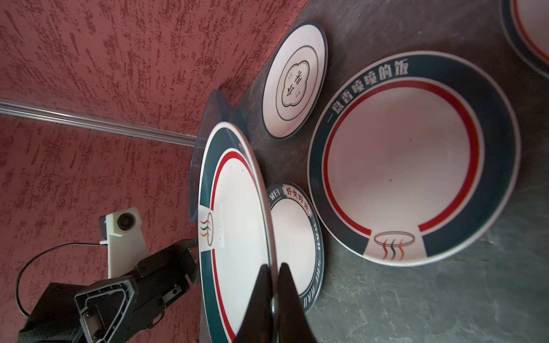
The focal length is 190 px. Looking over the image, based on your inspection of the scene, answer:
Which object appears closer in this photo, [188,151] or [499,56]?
[499,56]

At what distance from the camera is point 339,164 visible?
0.244 metres

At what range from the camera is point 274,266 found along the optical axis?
0.086m

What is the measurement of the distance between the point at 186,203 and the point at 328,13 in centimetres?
77.5

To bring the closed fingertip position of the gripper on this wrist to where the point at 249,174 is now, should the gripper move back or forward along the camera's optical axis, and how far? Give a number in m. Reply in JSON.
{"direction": "forward", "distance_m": 0.043}

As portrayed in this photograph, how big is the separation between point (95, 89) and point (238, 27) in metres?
0.470

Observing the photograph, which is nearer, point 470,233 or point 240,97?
point 470,233

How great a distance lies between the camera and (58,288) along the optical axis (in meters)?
0.249

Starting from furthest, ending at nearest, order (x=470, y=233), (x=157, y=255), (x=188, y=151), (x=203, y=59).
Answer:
(x=188, y=151) > (x=203, y=59) > (x=157, y=255) > (x=470, y=233)

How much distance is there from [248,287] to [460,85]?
0.211 metres

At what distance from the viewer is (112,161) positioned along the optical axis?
0.714m

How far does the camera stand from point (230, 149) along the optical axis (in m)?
0.159

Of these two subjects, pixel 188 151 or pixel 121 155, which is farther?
pixel 188 151

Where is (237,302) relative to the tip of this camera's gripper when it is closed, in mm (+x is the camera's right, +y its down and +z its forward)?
(-26, 51, 58)

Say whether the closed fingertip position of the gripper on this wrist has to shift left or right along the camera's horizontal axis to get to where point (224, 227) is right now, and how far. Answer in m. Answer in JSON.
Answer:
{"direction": "left", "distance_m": 0.044}

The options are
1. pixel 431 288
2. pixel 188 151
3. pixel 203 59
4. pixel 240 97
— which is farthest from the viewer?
pixel 188 151

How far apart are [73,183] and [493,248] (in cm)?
95.8

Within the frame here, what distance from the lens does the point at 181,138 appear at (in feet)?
2.780

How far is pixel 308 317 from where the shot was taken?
26.0cm

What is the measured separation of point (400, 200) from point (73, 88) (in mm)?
820

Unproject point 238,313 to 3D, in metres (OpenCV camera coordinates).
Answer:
(-0.025, 0.106, 0.149)

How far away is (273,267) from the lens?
0.281 feet

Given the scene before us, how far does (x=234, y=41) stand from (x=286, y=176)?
32.2 centimetres

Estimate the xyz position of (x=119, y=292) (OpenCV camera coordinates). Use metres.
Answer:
(-0.151, 0.117, 0.190)

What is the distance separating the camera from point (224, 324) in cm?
16.3

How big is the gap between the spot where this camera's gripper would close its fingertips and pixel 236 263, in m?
0.076

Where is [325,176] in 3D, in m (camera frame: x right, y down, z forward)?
(0.071, 0.012, 0.252)
